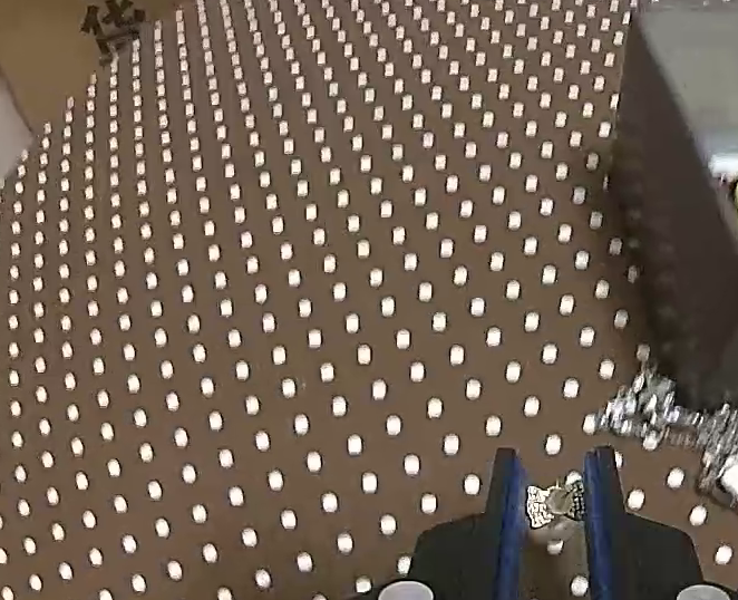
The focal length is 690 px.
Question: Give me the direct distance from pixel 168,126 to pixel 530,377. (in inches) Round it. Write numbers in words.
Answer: seven inches

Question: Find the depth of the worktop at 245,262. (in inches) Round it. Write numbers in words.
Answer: nine inches

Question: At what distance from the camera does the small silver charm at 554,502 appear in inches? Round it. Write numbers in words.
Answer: six inches

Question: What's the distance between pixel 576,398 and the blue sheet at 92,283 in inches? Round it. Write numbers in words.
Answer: no blue sheet visible

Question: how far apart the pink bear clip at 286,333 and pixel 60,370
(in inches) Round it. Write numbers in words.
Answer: no pink bear clip visible

